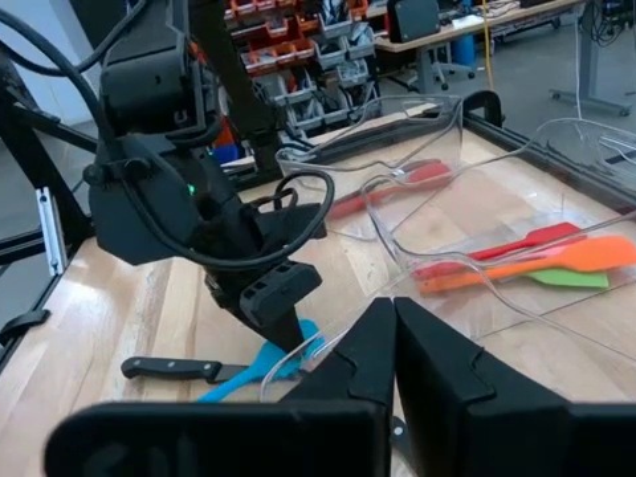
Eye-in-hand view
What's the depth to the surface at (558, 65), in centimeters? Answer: 353.3 centimeters
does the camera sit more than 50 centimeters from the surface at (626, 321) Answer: no
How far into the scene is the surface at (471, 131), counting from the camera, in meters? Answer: 0.750 meters
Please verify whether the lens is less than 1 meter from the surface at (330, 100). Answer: no
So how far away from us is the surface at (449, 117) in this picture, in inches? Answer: 28.6 inches
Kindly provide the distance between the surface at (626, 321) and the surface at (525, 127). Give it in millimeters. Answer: 2666 millimeters
